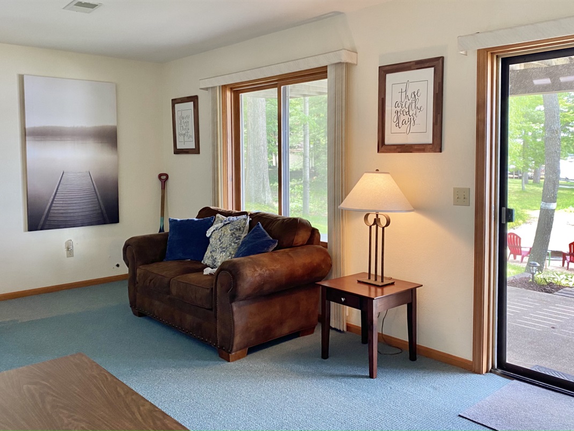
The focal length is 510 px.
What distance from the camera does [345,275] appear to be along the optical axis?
400 centimetres

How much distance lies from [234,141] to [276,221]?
4.72 feet

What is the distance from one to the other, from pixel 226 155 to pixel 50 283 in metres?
2.30

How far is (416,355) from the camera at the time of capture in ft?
11.4

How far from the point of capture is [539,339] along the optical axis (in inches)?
122

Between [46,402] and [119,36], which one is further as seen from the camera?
[119,36]

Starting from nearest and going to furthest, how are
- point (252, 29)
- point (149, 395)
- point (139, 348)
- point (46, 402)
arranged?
point (46, 402) → point (149, 395) → point (139, 348) → point (252, 29)

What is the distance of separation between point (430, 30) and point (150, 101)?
145 inches

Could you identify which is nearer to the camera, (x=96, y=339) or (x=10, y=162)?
(x=96, y=339)

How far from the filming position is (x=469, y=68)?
317 centimetres

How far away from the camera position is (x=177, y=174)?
19.5 ft

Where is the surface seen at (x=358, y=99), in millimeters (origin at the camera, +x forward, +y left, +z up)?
(3856, -536, 870)

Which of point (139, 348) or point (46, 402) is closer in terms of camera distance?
point (46, 402)

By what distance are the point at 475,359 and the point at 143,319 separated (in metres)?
2.67

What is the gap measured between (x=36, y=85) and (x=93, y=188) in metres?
1.16

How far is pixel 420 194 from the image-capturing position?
3.49 metres

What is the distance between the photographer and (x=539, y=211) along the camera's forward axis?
305cm

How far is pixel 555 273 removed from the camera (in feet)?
9.95

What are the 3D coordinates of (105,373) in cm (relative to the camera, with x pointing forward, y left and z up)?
(212, 74, -65)

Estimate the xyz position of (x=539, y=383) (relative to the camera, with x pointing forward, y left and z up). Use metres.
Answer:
(3.00, -1.49, -0.99)

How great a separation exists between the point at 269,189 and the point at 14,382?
3139 mm

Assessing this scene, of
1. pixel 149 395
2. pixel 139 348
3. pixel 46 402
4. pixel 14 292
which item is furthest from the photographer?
pixel 14 292

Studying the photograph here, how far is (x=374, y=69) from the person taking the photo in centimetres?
373
